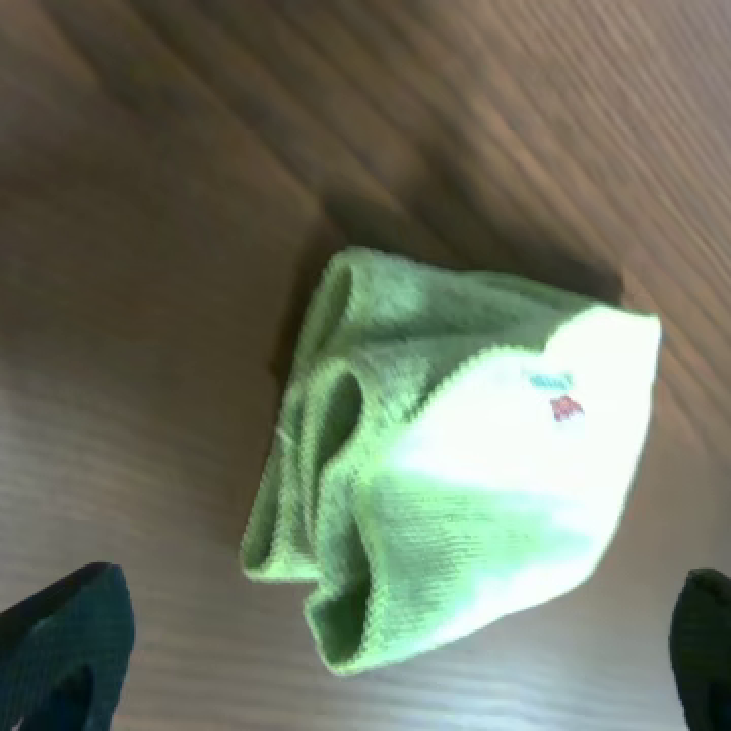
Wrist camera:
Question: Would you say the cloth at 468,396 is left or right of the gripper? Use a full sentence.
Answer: Relative to my fingers, the cloth at 468,396 is on my right.

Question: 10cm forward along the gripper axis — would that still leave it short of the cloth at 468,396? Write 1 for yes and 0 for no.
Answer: 0

